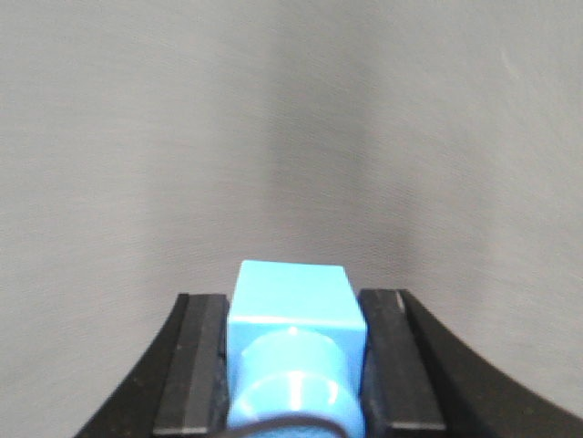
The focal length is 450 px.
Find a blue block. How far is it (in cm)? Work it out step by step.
Pixel: (296, 328)
Opposite edges: (227, 348), (363, 350)
Size in pixels = sqrt((363 - 227)^2 + (350 - 348)^2) = 136 px
Physical size ≈ 2.8 cm
Depth = focal length * physical size / size in pixels = 450 * 2.8 / 136 = 9.3 cm
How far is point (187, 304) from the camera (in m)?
0.10
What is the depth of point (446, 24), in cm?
24.8
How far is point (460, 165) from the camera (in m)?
0.24
